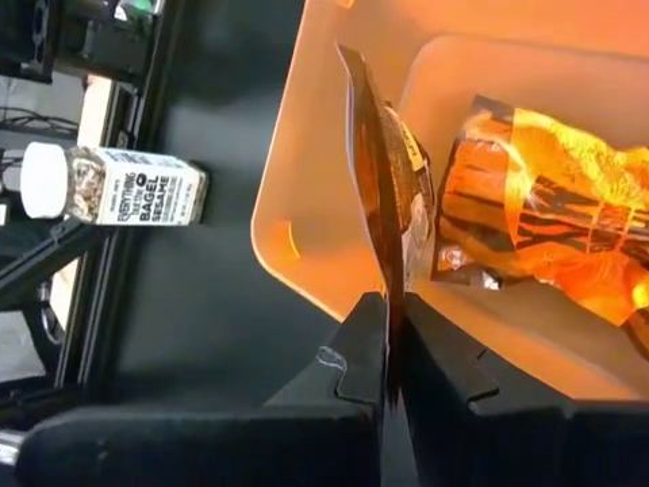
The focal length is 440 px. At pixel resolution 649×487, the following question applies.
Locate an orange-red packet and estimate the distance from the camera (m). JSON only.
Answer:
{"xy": [575, 223], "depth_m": 0.132}

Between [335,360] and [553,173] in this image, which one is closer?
[335,360]

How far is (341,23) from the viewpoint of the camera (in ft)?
0.579

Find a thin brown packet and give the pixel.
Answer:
(375, 203)

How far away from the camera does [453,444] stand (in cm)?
6.3

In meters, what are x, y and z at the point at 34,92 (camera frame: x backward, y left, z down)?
(-1.377, 0.871, -0.455)

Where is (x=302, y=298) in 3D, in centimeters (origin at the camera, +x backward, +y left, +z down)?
(-27.0, 1.3, 3.3)

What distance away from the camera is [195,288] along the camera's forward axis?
0.355 metres

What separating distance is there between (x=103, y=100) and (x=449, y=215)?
42.2 cm

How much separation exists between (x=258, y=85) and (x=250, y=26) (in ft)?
0.143

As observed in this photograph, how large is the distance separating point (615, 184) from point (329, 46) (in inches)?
4.66

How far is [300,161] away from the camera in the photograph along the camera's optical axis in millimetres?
198

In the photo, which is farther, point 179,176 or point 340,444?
point 179,176

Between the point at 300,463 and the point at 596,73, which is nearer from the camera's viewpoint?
the point at 300,463

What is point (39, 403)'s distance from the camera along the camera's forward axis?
1.490ft

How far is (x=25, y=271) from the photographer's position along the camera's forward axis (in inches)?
14.84

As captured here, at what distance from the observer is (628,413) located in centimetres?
3.3

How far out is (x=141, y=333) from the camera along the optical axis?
1.390ft

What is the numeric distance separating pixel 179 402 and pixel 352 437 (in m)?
0.382
